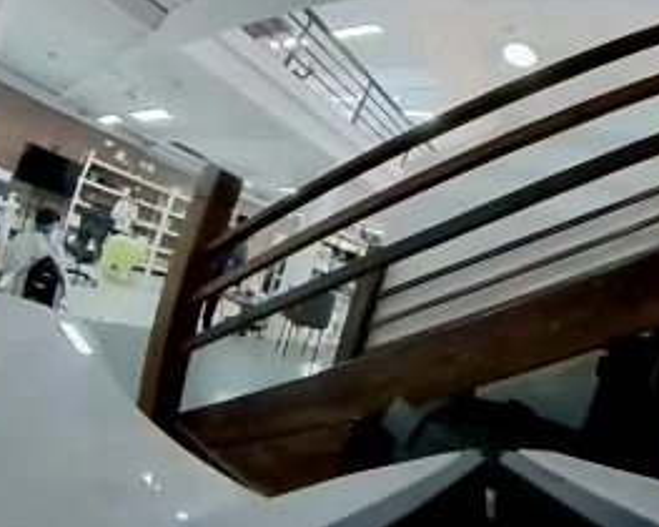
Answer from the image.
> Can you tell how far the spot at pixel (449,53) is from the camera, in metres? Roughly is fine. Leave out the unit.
4.30
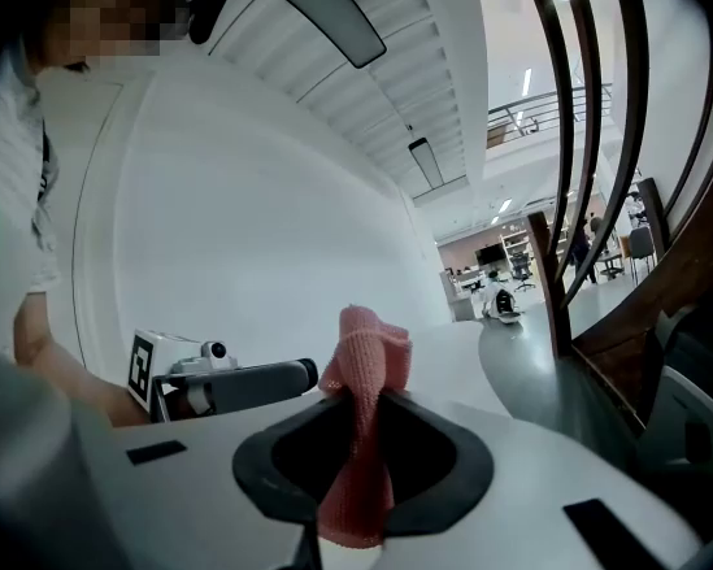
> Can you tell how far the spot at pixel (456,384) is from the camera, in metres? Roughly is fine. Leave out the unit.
0.46
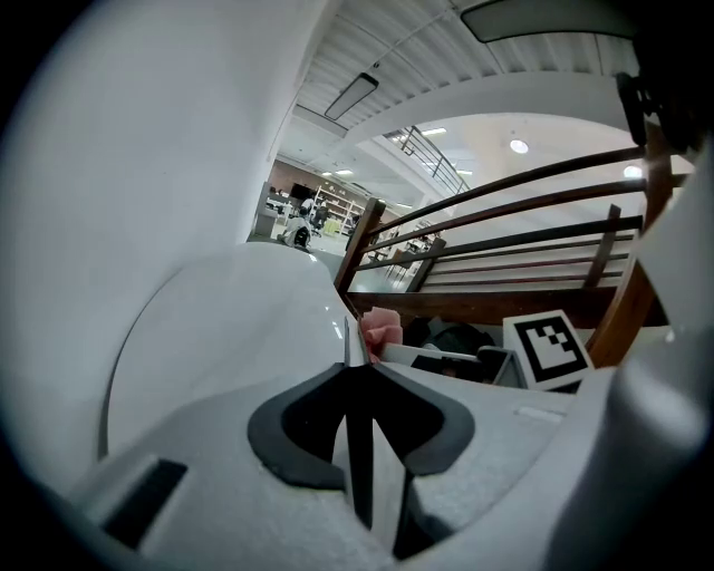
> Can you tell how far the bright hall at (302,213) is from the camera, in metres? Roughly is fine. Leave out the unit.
3.17
